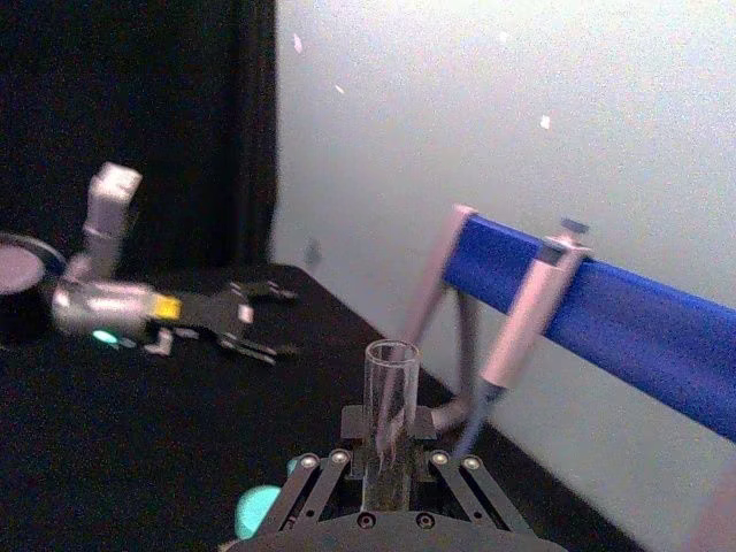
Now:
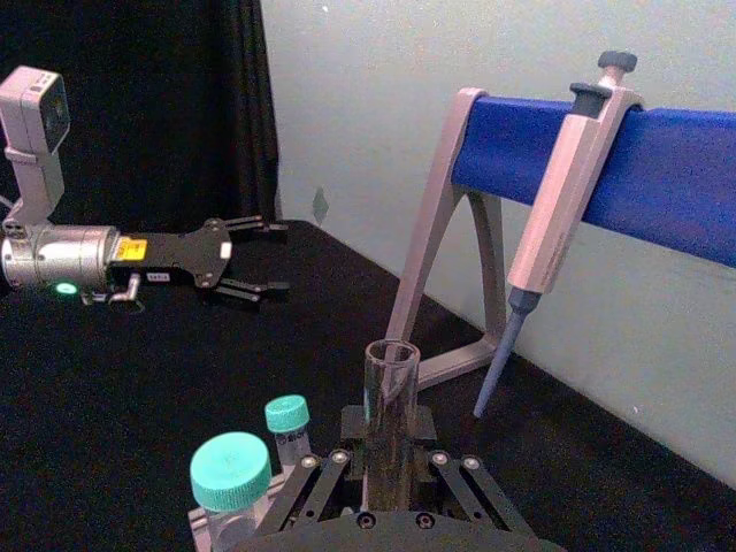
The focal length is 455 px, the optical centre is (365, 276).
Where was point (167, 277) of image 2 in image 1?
[195, 335]
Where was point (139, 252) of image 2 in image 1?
[174, 311]
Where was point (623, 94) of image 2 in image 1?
[579, 251]
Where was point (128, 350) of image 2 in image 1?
[136, 389]
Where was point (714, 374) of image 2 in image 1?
[639, 457]
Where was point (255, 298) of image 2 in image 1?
[271, 360]
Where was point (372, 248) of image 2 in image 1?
[359, 306]
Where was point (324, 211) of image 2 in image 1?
[318, 262]
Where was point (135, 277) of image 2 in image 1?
[164, 331]
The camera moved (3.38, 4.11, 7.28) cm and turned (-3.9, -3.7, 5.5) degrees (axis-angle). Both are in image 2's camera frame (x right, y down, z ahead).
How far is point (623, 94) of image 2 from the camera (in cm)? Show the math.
Same point in image 1: (579, 251)
Lens distortion: small
Without the rotation = (579, 251) rotated by (3.9, 3.7, -5.5) degrees = (613, 196)
Parallax in y = 196 - 94 = 102 px
Pixels from centre = 196 - 276 = -80 px
Depth = (focal length * move down - pixels from centre * move ahead) / parallax = (455 * 4.11 - (-80) * 7.28) / 102 = (1870.05 - (-582.4)) / 102 = 2452.45 / 102 = 24.0 cm
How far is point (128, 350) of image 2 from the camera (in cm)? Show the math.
Same point in image 1: (136, 389)
Lens distortion: small
Without the rotation = (136, 389) rotated by (3.9, 3.7, -5.5) degrees = (185, 373)
Parallax in x = 185 - 128 = 57 px
Pixels from centre = 185 - 365 = -180 px
Depth = (focal length * move right - pixels from centre * move ahead) / parallax = (455 * 3.38 - (-180) * 7.28) / 57 = (1537.9 - (-1310.4)) / 57 = 2848.3 / 57 = 50.0 cm
